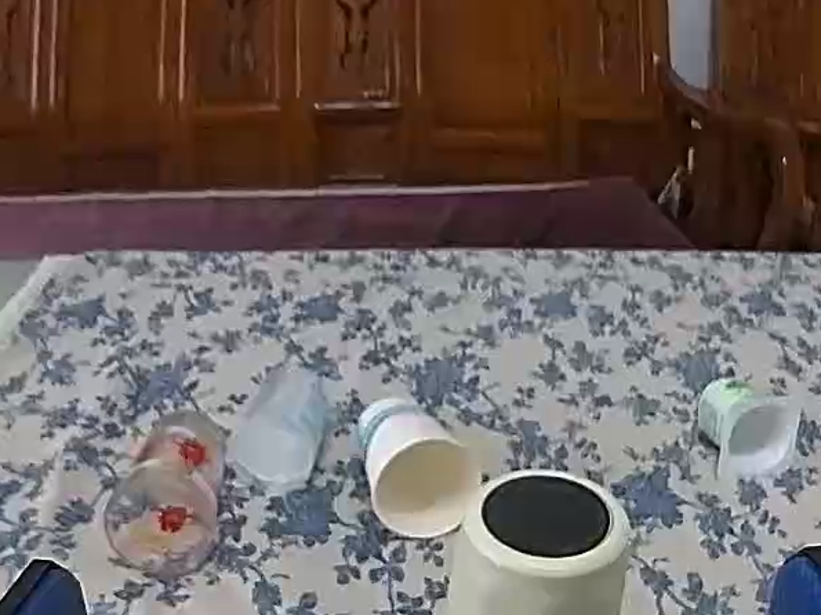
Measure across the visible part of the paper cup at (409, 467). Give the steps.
Actual size: about 6.7 cm
Opposite edges: (367, 475), (473, 456)
Apparent size = sqrt((473 - 367)^2 + (475 - 456)^2) = 108 px
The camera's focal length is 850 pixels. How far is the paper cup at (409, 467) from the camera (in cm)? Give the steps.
Depth = focal length * actual size / apparent size = 850 * 6.7 / 108 = 52.7 cm
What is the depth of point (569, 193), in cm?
149.8
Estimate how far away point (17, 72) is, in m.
1.490
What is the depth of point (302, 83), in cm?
153.2
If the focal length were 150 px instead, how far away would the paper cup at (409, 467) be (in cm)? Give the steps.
Depth = focal length * actual size / apparent size = 150 * 6.7 / 108 = 9.3 cm
